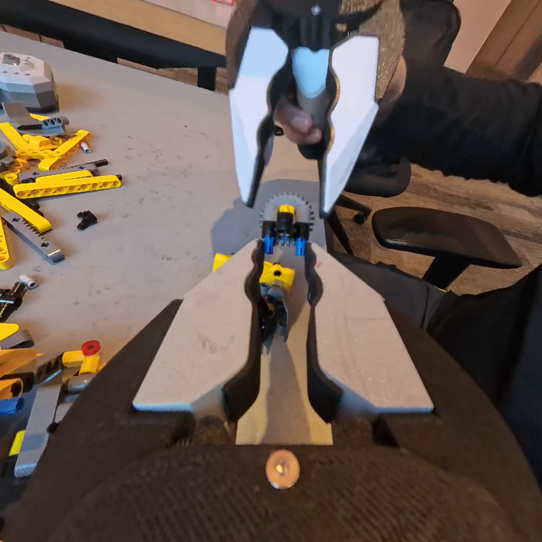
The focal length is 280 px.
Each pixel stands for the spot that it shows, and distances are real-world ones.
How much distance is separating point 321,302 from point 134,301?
0.493ft

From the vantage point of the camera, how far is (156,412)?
0.064 meters

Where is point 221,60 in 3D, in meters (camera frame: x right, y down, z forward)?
(-0.072, -0.317, 0.431)

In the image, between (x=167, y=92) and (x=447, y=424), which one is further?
(x=167, y=92)

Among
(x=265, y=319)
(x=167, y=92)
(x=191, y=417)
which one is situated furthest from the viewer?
(x=167, y=92)

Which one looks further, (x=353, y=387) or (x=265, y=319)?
(x=265, y=319)

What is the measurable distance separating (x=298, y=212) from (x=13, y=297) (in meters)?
0.173

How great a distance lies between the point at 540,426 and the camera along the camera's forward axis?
187mm

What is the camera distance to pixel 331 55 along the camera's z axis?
15.2cm

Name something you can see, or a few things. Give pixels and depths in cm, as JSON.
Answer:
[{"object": "grey gear", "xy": [271, 210], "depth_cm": 14.5}, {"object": "table", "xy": [153, 138], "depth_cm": 32.5}]

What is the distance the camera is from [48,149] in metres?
0.262

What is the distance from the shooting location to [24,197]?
0.226m

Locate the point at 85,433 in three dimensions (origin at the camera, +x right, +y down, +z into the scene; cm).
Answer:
(-3.8, 3.4, 6.1)

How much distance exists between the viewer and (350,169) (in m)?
0.147

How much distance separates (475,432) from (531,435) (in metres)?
0.211

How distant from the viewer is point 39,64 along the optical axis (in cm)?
30.4

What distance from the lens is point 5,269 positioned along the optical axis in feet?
0.629

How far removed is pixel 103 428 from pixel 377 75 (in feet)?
0.606
